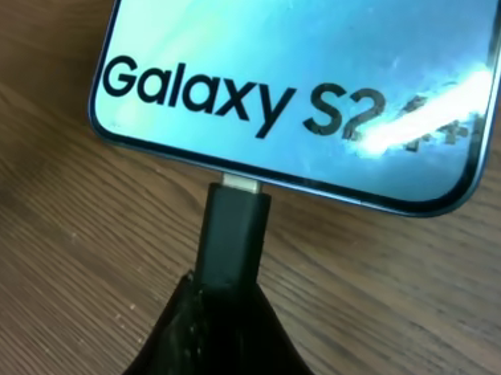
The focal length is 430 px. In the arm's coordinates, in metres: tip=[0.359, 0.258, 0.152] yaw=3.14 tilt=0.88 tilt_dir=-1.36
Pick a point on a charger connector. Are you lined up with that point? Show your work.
Charger connector: at (236, 227)
Spot straight below the gripper: (301, 319)
Error right in the picture ≈ 0.007 m (as if seen from straight overhead; perspective puts the point's pixel left of the landing spot)
Error up in the picture ≈ 0.011 m
Picture right, in the arm's axes = (cos(yaw), sin(yaw)) = (cos(3.14), sin(3.14)) = (-1.000, 0.002)
Picture up, in the arm's axes = (-sin(yaw), cos(yaw)) = (-0.002, -1.000)
Move = error right × picture right + error up × picture up = 0.007 × (-1.000, 0.002) + 0.011 × (-0.002, -1.000) = (-0.007, -0.011) m
Goal = tip + move = (0.359, 0.258) + (-0.007, -0.011) = (0.352, 0.247) m
Length of the move = √((-0.007)² + (-0.011)²) = 0.013 m
Lined up (within 0.02 m)? 0.013 < 0.02, so yes
